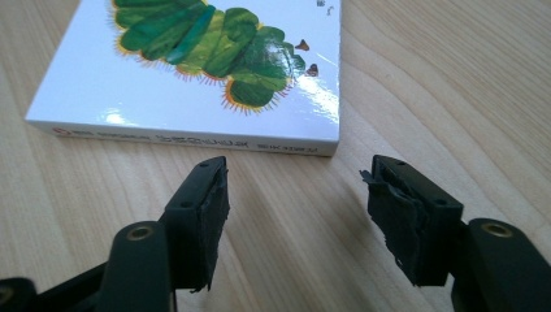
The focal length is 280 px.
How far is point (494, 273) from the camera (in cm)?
5.0
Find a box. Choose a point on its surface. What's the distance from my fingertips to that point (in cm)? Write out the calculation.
Where the fingertips would meet: at (297, 172), depth ~ 11.2 cm
Box: at (169, 68), depth ~ 12.5 cm
Forward = object depth - fingertip depth = 12.5 - 11.2 = 1.3 cm
Right of the fingertips ~ -5.6 cm
Down from the fingertips ~ -4.6 cm
Distance = sqrt(forward**2 + right**2 + down**2) = sqrt(1.3**2 + (-5.6)**2 + (-4.6)**2) = 7.4 cm
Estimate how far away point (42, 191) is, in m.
0.12
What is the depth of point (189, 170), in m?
0.12
